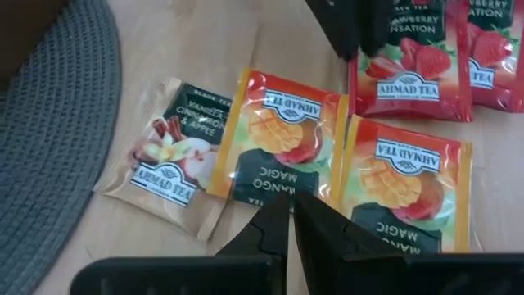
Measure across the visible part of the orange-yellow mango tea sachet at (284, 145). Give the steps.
Actual span ≈ 6.2 cm
Opposite edges: (226, 130), (341, 161)
Apparent span = √((341 − 226)² + (161 − 130)²) = 119 px
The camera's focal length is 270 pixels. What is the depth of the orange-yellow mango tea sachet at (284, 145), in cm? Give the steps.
Depth = focal length × actual span ÷ apparent span = 270 × 6.2 ÷ 119 = 14.1 cm
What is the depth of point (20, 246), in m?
0.13
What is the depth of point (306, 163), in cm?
13.7
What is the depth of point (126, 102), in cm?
15.5
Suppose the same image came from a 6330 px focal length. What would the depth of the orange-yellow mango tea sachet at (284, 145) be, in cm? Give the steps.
Depth = focal length × actual span ÷ apparent span = 6330 × 6.2 ÷ 119 = 329.8 cm
